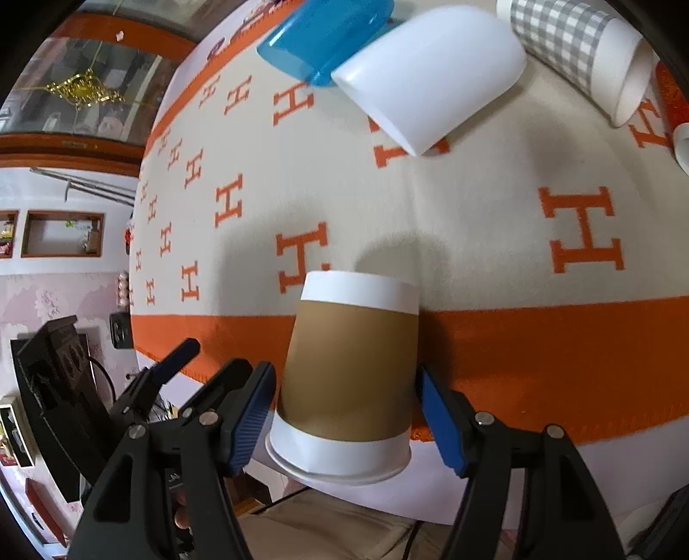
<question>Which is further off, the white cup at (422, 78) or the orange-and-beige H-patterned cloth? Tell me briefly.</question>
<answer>The orange-and-beige H-patterned cloth is more distant.</answer>
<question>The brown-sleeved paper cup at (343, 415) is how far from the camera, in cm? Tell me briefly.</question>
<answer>About 9.0 cm.</answer>
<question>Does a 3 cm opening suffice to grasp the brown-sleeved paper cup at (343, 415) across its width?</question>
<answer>no</answer>
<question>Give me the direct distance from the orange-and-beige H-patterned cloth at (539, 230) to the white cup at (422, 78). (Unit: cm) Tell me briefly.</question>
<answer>8.8 cm</answer>
